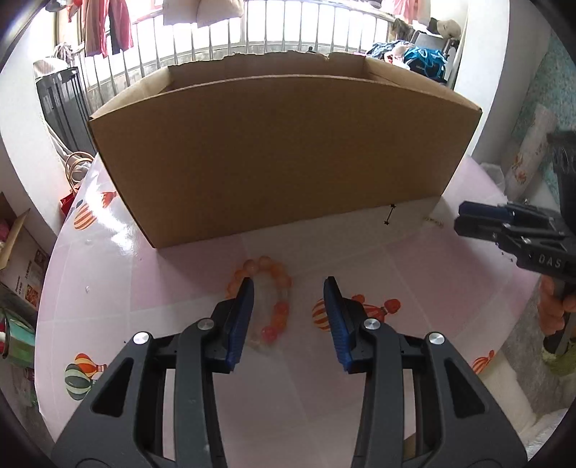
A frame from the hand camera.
Estimate how far from the lens the cardboard box near (281,154) is. (in centimetres)

It's about 12.1 cm away.

Estimate how far from the lens the spot at pixel (165,232) is. (in centimetres)

It's about 14.3 cm away.

Estimate how far from the lens the spot at pixel (369,88) is. (in centimetres)

It's about 9.6 cm away.

Estimate how far from the lens the spot at pixel (390,214) is. (in centimetres)

It's about 18.6 cm away.

Estimate how far from the lens the spot at pixel (156,216) is. (in centimetres)

It's about 13.0 cm away.

Estimate how far from the lens the spot at pixel (406,238) is. (in centimetres)

It's about 16.9 cm away.

So how far is the cardboard box near (281,154) from the spot at pixel (369,88) in centimetres?

Best guess: 6.4 cm.

Estimate the distance that separates the spot at pixel (259,231) and the spot at pixel (406,238). (in centimetres)

Roughly 12.3 cm in a straight line.

